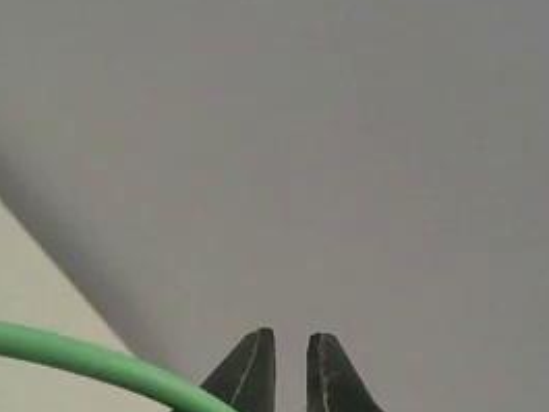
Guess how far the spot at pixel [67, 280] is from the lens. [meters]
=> 0.602 m
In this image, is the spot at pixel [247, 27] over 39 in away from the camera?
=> no
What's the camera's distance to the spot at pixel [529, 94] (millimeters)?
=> 417 mm
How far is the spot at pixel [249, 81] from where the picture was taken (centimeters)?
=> 48.6 cm
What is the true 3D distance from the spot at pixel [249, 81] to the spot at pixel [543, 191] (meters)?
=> 0.180 m
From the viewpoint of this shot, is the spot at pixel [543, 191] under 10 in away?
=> no
